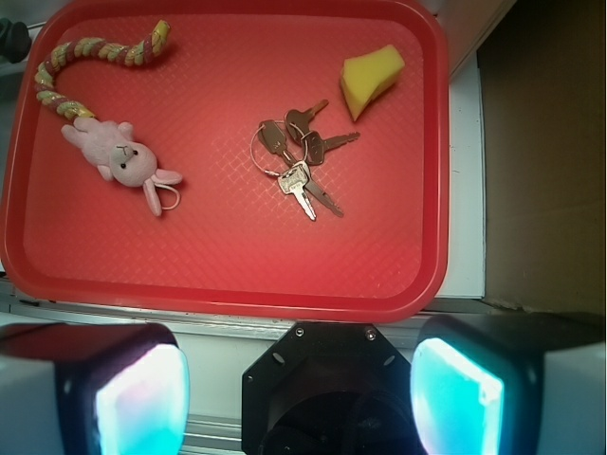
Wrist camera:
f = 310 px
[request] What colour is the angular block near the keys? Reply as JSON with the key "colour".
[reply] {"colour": "yellow"}
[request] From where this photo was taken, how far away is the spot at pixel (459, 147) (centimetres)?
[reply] 28.4 cm
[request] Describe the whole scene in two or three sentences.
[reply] A red tray holds a pink plush bunny with a braided rope, a bunch of keys and a yellow angular block. Two gripper fingers with a bright glow are at the bottom of the view. A plain brown surface is on the right, beyond the tray.
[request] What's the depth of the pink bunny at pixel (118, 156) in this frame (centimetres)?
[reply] 24.9 cm
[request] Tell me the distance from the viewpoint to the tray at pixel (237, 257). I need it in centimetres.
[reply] 28.0 cm
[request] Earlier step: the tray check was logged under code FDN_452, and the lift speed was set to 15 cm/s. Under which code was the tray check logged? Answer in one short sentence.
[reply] The tray check was logged under code FDN_452.
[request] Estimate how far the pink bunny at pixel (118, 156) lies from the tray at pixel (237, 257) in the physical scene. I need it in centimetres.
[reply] 12.9 cm
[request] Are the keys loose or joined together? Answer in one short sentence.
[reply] The keys are joined together on a metal ring.
